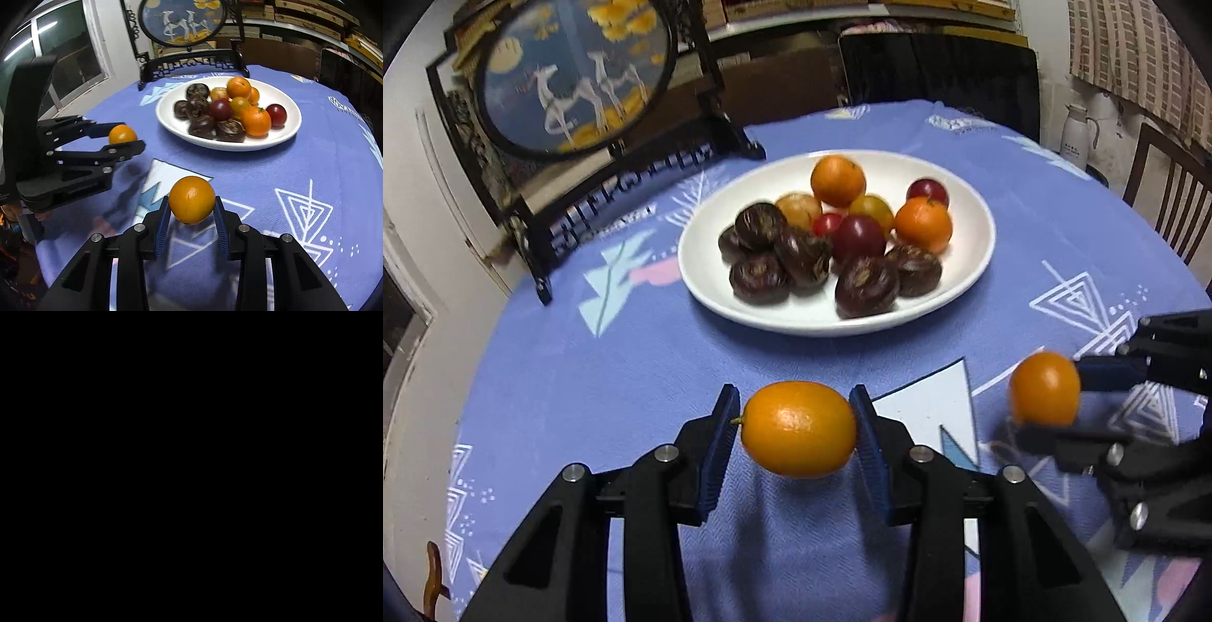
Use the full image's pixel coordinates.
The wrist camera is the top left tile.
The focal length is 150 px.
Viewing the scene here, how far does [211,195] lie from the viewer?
0.110 meters

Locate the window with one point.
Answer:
(67,48)

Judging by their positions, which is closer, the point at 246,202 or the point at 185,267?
the point at 185,267

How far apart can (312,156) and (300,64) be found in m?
1.056

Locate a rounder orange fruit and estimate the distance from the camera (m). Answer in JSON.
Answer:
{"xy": [191, 199], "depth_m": 0.102}

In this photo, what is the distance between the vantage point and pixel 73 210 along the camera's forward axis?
161 mm

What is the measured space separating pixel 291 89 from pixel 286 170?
32.1cm

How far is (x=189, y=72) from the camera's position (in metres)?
0.483

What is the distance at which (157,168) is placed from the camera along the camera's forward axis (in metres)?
0.196

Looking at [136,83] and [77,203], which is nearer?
[77,203]

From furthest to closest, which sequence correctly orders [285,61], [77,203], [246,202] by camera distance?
[285,61]
[77,203]
[246,202]

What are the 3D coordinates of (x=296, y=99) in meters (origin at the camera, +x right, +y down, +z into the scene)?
(0.257, -0.156, 0.273)

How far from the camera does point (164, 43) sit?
0.386 metres

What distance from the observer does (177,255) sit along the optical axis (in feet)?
0.389

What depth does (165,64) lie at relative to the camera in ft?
1.493

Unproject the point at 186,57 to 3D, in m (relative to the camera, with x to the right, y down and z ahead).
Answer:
(-0.021, -0.378, 0.430)

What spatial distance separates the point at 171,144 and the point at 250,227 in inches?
6.86

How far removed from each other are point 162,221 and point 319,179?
0.191m

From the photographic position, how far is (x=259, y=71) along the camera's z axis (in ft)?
1.460
